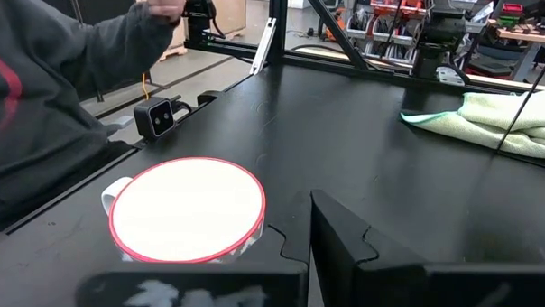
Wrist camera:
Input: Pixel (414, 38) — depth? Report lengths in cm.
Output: 64.0 centimetres
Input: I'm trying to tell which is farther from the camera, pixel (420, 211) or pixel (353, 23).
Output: pixel (353, 23)
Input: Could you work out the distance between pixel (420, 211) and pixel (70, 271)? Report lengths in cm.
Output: 33.6 centimetres
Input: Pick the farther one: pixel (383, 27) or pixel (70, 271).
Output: pixel (383, 27)
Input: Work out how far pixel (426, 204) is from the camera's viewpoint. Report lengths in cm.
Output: 32.5 centimetres
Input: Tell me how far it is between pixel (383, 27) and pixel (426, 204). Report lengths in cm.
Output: 218.2 centimetres
